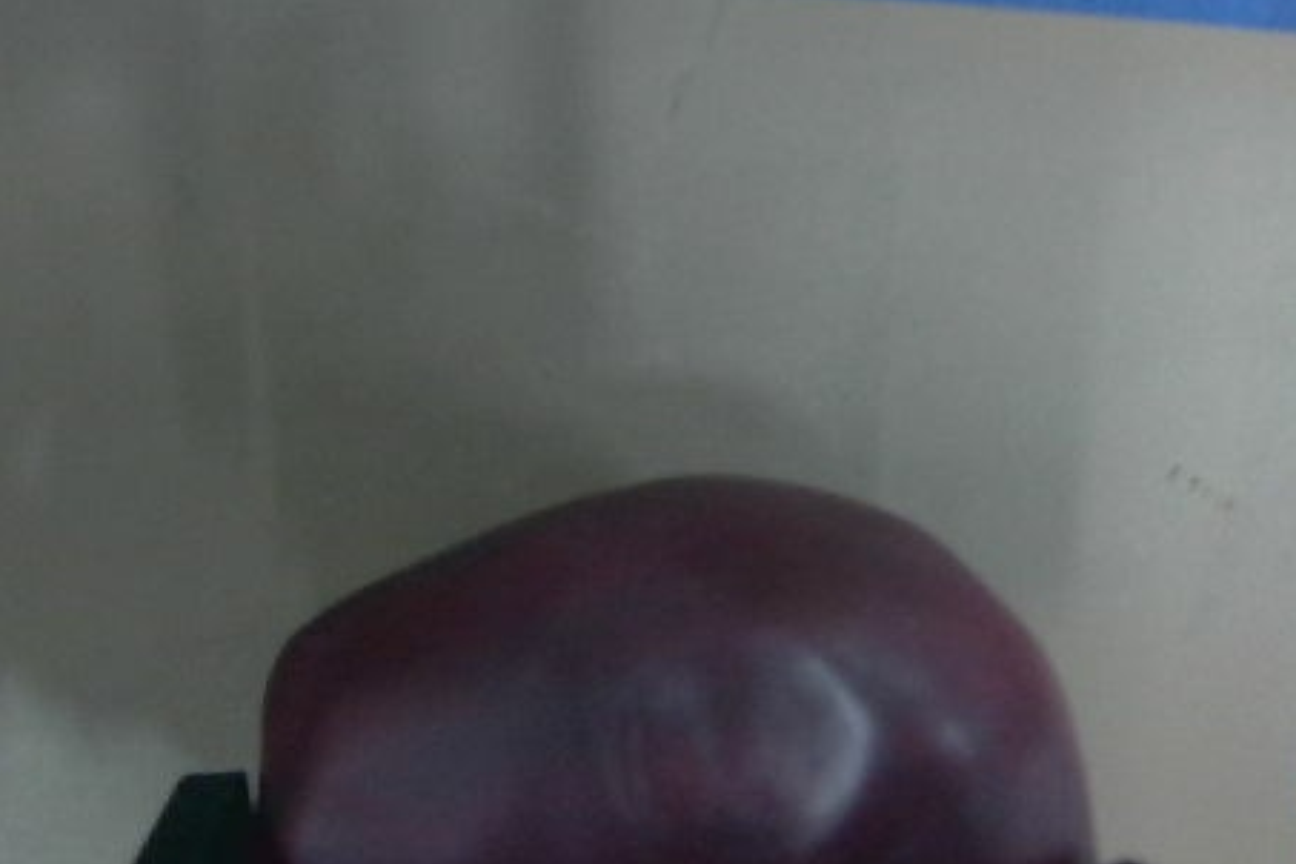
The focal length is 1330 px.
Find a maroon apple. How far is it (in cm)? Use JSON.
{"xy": [696, 736], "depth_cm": 14.1}
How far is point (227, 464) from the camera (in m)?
0.162
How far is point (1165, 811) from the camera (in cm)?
21.6
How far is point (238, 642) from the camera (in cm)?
16.6
